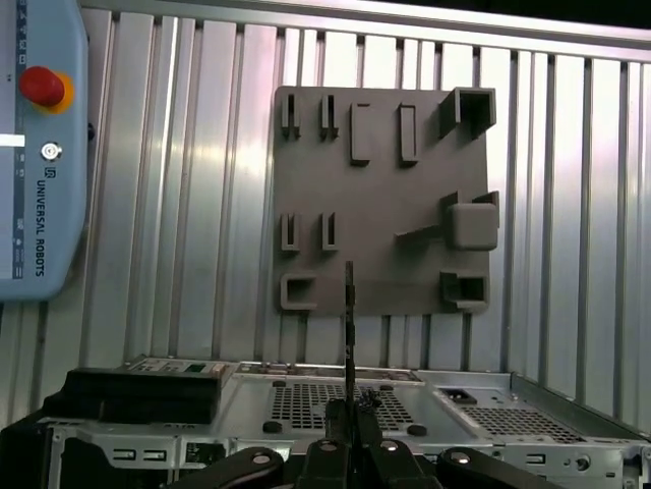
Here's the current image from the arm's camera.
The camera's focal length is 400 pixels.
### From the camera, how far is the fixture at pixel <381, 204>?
38.3 centimetres

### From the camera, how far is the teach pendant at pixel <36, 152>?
33.0 centimetres

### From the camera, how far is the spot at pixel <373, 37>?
39.8 centimetres

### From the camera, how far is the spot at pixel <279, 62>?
39.2 centimetres

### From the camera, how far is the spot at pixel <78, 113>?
33.4 centimetres

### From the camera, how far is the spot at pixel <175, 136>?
37.9 centimetres

